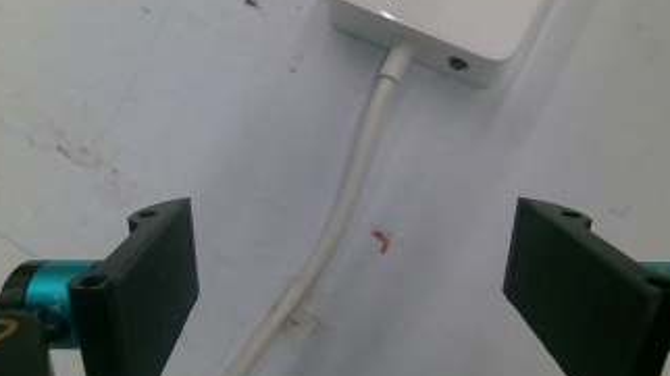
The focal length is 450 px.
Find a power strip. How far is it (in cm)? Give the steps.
Location: (462, 15)
Edge pixels: (344, 30), (531, 30)
Apparent size = 531 - 344 = 187 px
Actual size ≈ 8.1 cm
Depth = focal length · actual size / apparent size = 450 · 8.1 / 187 = 19.5 cm
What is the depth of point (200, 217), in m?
0.224
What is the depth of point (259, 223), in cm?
21.9
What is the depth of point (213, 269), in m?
0.221
